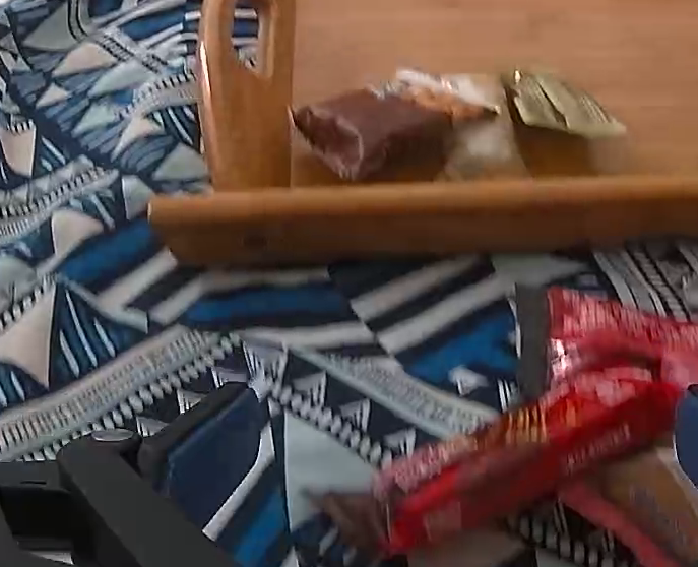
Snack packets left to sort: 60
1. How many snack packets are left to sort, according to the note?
60 packets
2. How far back from the lens is the wooden tray at (579, 203)? Tell me briefly.
Depth: 0.231 meters.
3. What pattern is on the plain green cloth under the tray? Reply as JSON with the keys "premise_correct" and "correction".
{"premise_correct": false, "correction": "The cloth is not plain green; it has a geometric pattern in blue, black and white."}
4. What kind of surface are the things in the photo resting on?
They are resting on a patterned fabric with stripes and triangles.
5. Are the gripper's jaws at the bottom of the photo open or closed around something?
The gripper's jaws are open.
